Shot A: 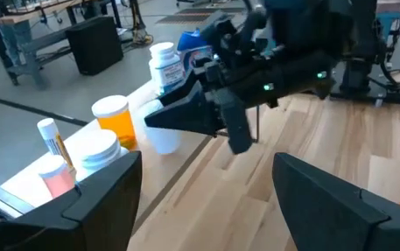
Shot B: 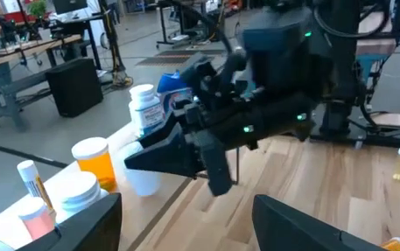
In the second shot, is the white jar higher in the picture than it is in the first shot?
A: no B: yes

A

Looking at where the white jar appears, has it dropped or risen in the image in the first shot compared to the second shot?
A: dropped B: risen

B

